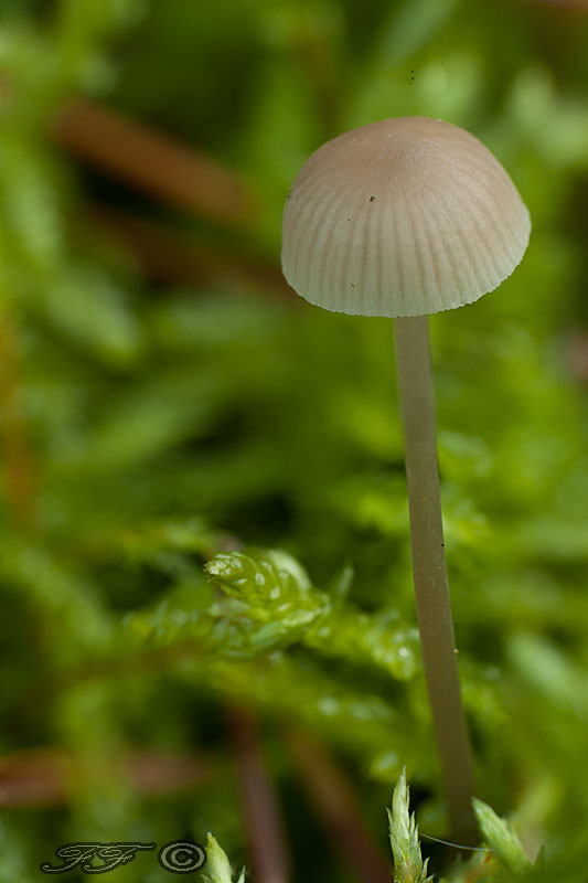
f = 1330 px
object width the mushroom seen at [408, 272] (centimeters):
1.1
depth at the mushroom stem seen at [435, 572] (centimeters):
7.6
the mushroom stem seen at [435, 572] width across (centimeters):
0.2
depth reading for the mushroom seen at [408, 272] (centimeters):
6.8
the mushroom seen at [408, 272] max extent (centimeters):
3.8
